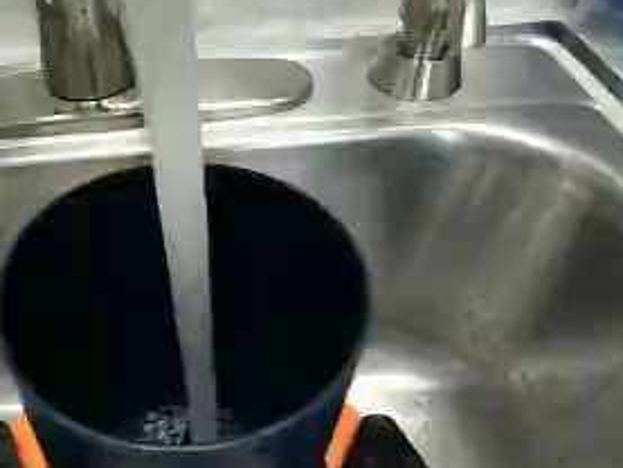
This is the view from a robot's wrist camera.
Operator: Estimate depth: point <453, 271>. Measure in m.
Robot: 0.38 m.
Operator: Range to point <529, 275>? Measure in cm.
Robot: 35 cm.
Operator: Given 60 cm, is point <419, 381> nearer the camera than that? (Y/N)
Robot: Y.
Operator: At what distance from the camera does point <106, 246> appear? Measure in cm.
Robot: 13 cm.
